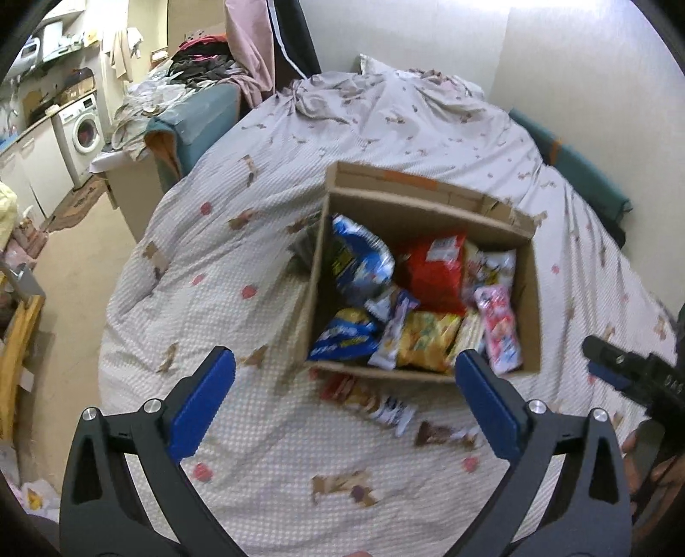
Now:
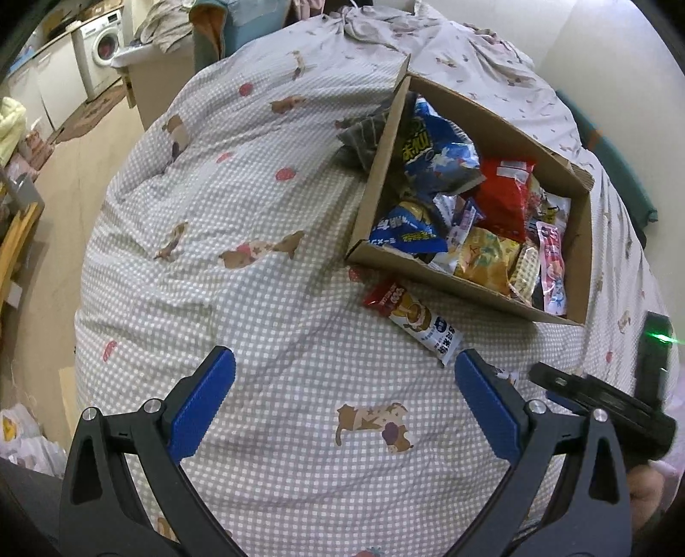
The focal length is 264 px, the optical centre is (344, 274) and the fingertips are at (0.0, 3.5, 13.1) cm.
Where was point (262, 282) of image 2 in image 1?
[240, 391]
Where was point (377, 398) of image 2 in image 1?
[342, 468]
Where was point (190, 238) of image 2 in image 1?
[182, 356]
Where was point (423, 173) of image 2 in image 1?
[349, 287]
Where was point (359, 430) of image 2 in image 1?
[331, 492]
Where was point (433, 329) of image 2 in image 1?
[383, 409]
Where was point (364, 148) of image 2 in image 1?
[310, 256]
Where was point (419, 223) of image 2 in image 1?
[357, 325]
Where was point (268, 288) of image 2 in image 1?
[245, 394]
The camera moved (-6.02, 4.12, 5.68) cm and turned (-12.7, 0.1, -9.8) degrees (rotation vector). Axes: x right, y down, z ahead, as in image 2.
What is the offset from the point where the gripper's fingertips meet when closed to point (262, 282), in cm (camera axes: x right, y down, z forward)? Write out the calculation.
Same point in image 1: (240, 391)
Lens distortion: too large to triangulate
Estimated depth ≈ 21.8 cm
Right of the camera ≈ -7.0 cm
Down from the camera ≈ 0.7 cm
Offset = (right, down, depth) − fingertips = (-7.0, 0.7, 21.8) − (0.0, 3.5, 13.1) = (-7.0, -2.8, 8.7) cm
Between the fingers? no
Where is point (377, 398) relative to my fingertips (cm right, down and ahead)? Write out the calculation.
Same point in image 1: (342, 468)
Lens distortion: too large to triangulate
Estimated depth ≈ 20.4 cm
Right of the camera ≈ 2.8 cm
Down from the camera ≈ 10.5 cm
Offset = (right, down, depth) − fingertips = (2.8, 10.5, 20.4) − (0.0, 3.5, 13.1) = (2.8, 7.0, 7.3) cm
Between the fingers? no
